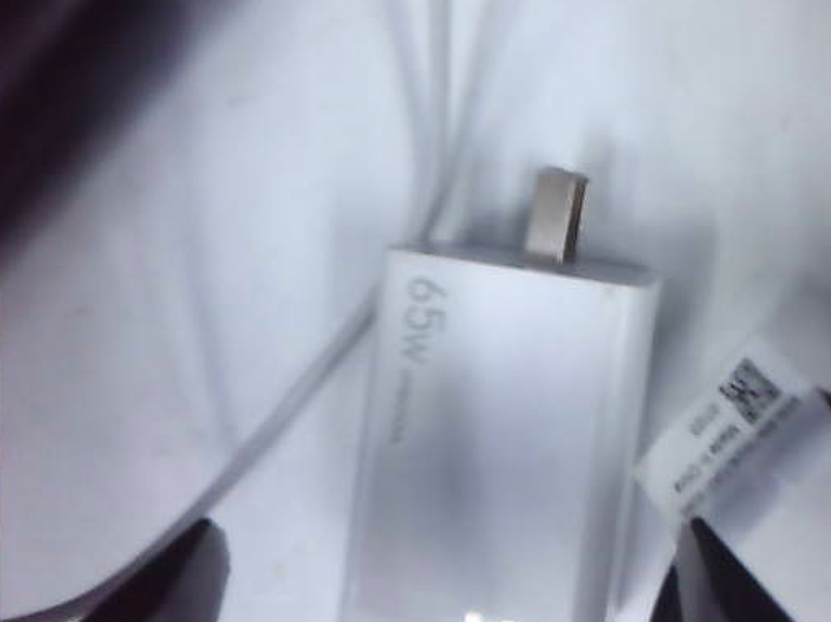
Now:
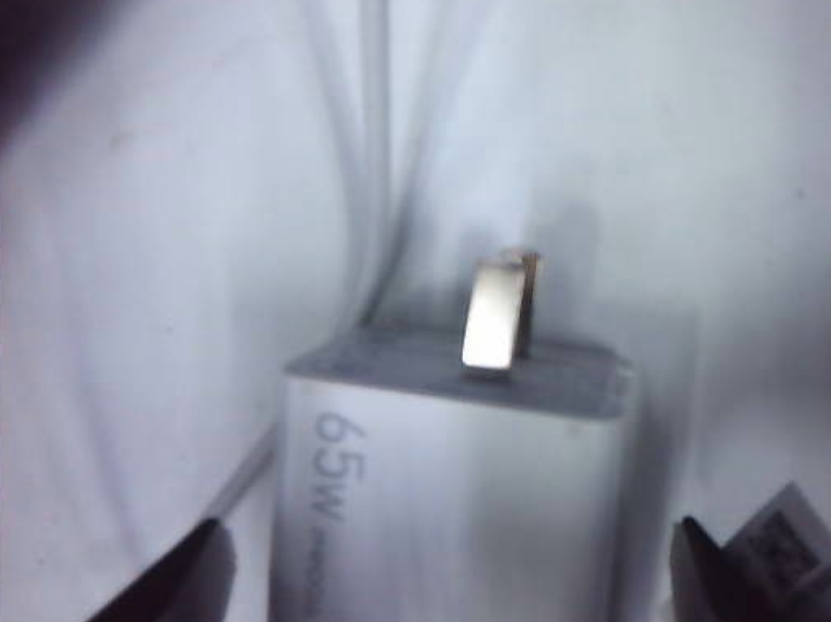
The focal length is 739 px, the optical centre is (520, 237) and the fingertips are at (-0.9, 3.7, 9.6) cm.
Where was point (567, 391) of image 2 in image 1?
[607, 273]
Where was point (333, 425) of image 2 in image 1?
[422, 288]
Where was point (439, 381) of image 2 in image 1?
[505, 261]
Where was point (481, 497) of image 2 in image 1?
[534, 345]
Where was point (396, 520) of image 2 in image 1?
[468, 363]
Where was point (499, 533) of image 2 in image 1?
[548, 374]
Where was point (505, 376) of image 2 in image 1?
[558, 264]
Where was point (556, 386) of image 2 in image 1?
[598, 271]
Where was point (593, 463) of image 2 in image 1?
[625, 319]
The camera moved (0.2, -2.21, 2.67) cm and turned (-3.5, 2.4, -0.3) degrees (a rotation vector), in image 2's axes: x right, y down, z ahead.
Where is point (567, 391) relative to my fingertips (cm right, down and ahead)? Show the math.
In image 1: (607, 273)
Lens distortion: small
Without the rotation = (607, 273) rotated by (3.5, -2.4, 0.3) degrees = (576, 228)
Parallax in y = 228 - 391 = -163 px
Pixels from centre = 228 - 237 = -9 px
Depth = (focal length * move down - pixels from centre * move ahead) / parallax = (739 * (-2.21) - (-9) * 2.67) / (-163) = (-1633.19 - (-24.03)) / (-163) = -1609.16 / (-163) = 9.9 cm
Right of the camera = (x - centre x) * depth / focal length = (567 - 520) * 9.9 / 739 = 0.6 cm
Down from the camera = (y - centre y) * depth / focal length = (391 - 237) * 9.9 / 739 = 2.1 cm
From the fingertips = (right, down, depth) - fingertips = (0.6, 2.1, 9.9) - (-0.9, 3.7, 9.6) = (1.5, -1.6, 0.3) cm
Would the fingertips close on that exact spot? maybe
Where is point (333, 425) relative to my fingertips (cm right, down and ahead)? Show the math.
In image 1: (422, 288)
Lens distortion: small
Without the rotation = (422, 288) rotated by (3.5, -2.4, 0.3) degrees = (390, 242)
Parallax in y = 242 - 425 = -183 px
Pixels from centre = 242 - 237 = 5 px
Depth = (focal length * move down - pixels from centre * move ahead) / parallax = (739 * (-2.21) - 5 * 2.67) / (-183) = (-1633.19 - 13.35) / (-183) = -1646.54 / (-183) = 9.0 cm
Right of the camera = (x - centre x) * depth / focal length = (333 - 520) * 9.0 / 739 = -2.3 cm
Down from the camera = (y - centre y) * depth / focal length = (425 - 237) * 9.0 / 739 = 2.3 cm
From the fingertips = (right, down, depth) - fingertips = (-2.3, 2.3, 9.0) - (-0.9, 3.7, 9.6) = (-1.4, -1.4, -0.6) cm
Would the fingertips close on that exact spot? maybe
